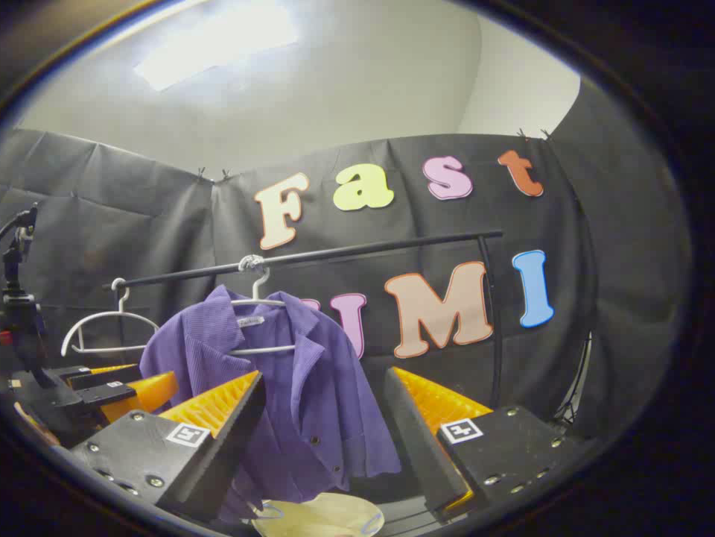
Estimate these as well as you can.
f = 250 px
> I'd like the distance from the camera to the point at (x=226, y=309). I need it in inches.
Approx. 12.6 inches.
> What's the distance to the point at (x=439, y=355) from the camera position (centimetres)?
Approx. 70.3 centimetres.
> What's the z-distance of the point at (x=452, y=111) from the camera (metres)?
Approx. 1.344 metres.
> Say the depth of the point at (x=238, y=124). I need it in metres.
Approx. 1.385 metres.
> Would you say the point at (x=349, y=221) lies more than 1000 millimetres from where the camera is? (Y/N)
N.
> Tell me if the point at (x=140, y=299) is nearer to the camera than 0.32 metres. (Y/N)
N.
